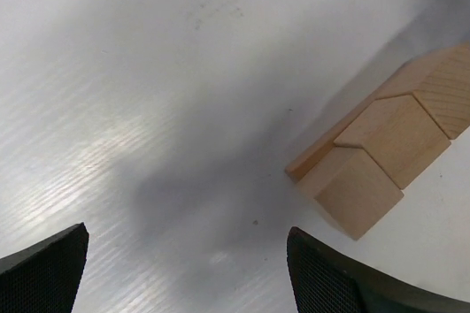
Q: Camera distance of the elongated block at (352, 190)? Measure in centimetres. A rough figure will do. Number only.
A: 15
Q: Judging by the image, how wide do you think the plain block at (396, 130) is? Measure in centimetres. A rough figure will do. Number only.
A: 4
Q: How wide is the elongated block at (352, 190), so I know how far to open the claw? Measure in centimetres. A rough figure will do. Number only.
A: 4
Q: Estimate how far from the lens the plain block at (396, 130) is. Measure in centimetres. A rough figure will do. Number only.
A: 15
